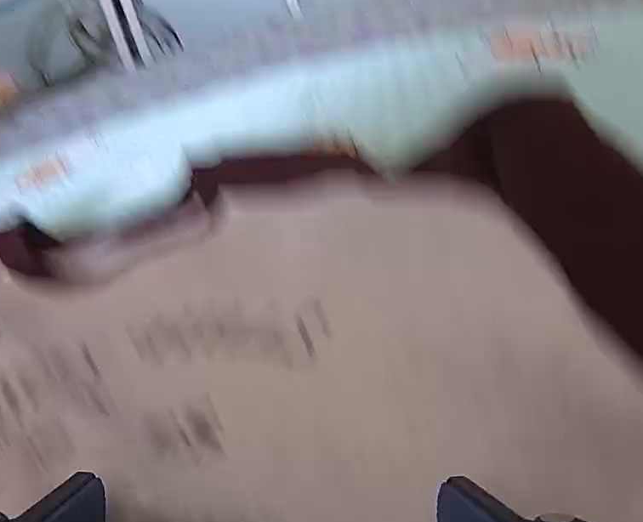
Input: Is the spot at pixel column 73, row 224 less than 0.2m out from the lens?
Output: no
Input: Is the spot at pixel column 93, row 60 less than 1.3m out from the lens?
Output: no
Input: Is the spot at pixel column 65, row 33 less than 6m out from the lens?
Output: yes
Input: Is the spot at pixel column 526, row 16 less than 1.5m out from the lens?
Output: yes
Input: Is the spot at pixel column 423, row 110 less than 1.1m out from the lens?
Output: yes
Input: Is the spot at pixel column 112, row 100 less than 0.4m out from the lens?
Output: no
